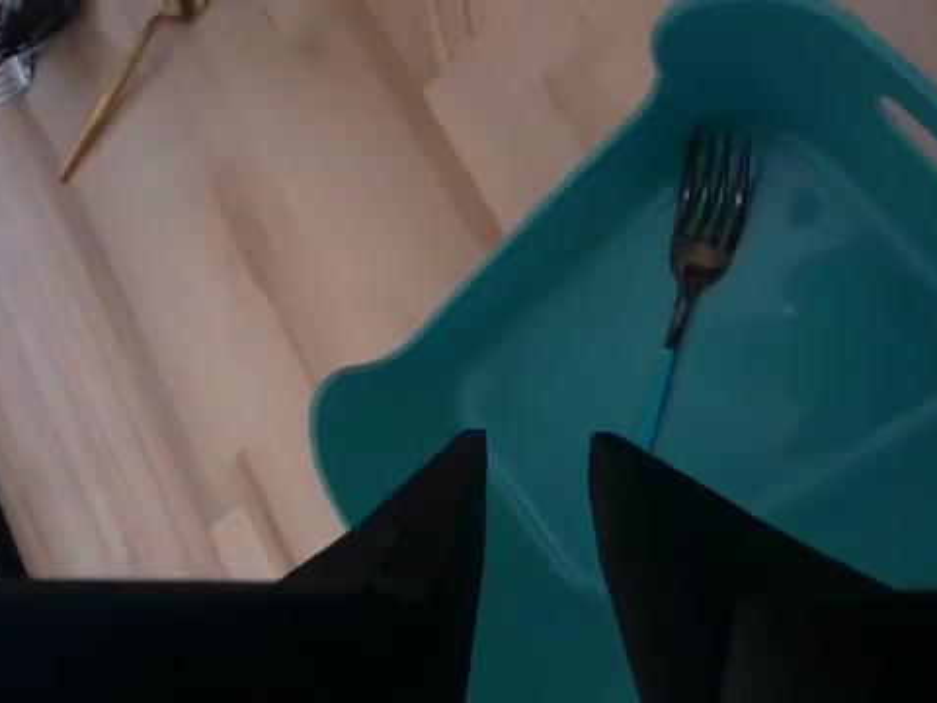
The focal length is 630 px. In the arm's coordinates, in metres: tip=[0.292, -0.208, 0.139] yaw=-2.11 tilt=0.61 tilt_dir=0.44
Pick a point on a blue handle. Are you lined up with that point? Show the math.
Blue handle: at (658, 391)
Going straight down, the gripper lands at: (714, 402)
Offset right in the picture ≈ -0.020 m
Offset up in the picture ≈ 0.003 m
Picture right, in the arm's axes = (cos(yaw), sin(yaw)) = (cos(-2.11), sin(-2.11)) = (-0.513, -0.858)
Picture up, in the arm's axes = (-sin(yaw), cos(yaw)) = (0.858, -0.513)
Move = offset right · picture right + offset up · picture up = -0.020 · (-0.513, -0.858) + 0.003 · (0.858, -0.513) = (0.013, 0.016) m
New position = tip + move = (0.292, -0.208) + (0.013, 0.016) = (0.305, -0.192) m
Length of the move = √(0.013² + 0.016²) = 0.021 m
Lined up (within 0.02 m)? 0.021 ≥ 0.02, so no
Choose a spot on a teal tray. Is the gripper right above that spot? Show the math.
Teal tray: at (877, 137)
Going straight down, the gripper lands at: (714, 402)
Offset right in the picture ≈ 0.050 m
Offset up in the picture ≈ 0.078 m
Picture right, in the arm's axes = (cos(yaw), sin(yaw)) = (cos(-2.11), sin(-2.11)) = (-0.513, -0.858)
Picture up, in the arm's axes = (-sin(yaw), cos(yaw)) = (0.858, -0.513)
Move = offset right · picture right + offset up · picture up = 0.050 · (-0.513, -0.858) + 0.078 · (0.858, -0.513) = (0.041, -0.083) m
New position = tip + move = (0.292, -0.208) + (0.041, -0.083) = (0.333, -0.291) m
Length of the move = √(0.041² + (-0.083)²) = 0.093 m
Lined up (within 0.02 m)? 0.093 ≥ 0.02, so no
